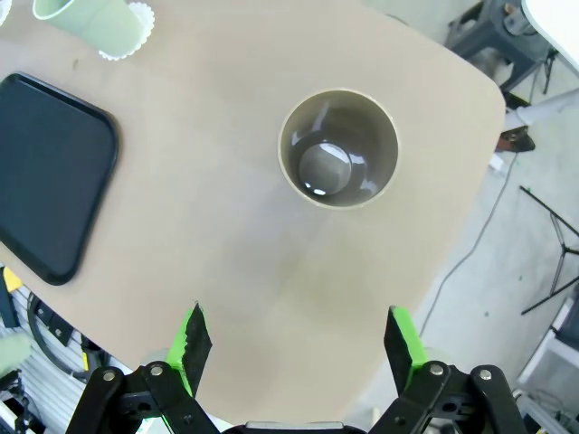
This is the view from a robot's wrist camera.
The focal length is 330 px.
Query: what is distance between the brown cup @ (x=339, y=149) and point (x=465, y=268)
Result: 118.2 cm
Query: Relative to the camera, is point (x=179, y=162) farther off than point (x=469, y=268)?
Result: no
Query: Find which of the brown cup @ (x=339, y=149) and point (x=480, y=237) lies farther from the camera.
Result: point (x=480, y=237)
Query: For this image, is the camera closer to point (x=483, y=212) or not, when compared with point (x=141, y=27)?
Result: no
